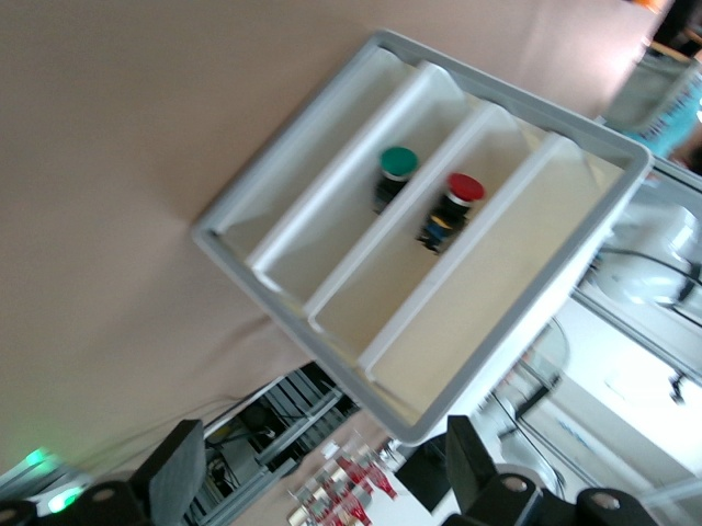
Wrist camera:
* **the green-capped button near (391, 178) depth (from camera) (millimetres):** 417
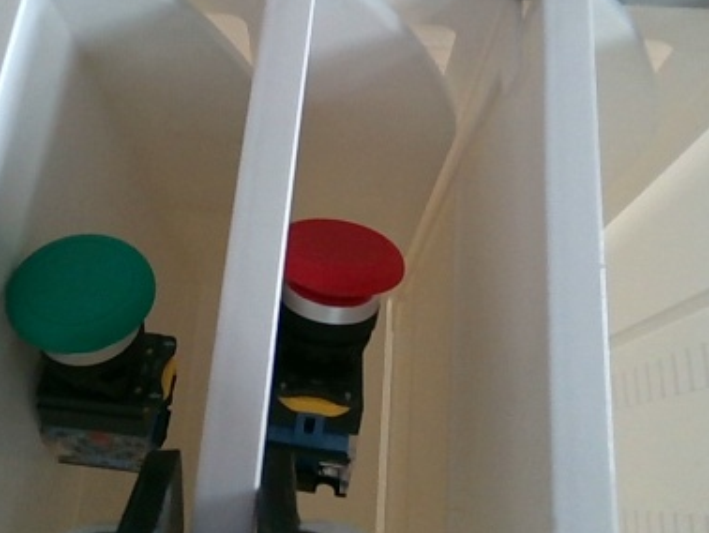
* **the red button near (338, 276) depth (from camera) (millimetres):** 201
